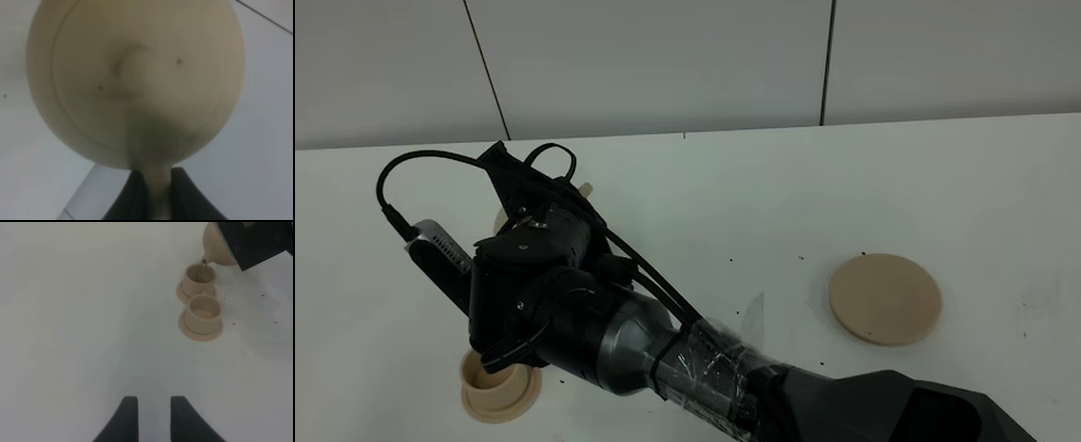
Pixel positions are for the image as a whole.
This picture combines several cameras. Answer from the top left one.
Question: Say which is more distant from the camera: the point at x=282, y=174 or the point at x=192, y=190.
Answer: the point at x=282, y=174

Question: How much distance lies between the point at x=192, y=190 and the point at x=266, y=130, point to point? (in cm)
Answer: 29.0 cm

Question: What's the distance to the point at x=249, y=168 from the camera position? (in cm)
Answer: 36.6 cm

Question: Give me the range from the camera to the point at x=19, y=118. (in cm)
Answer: 23.0 cm

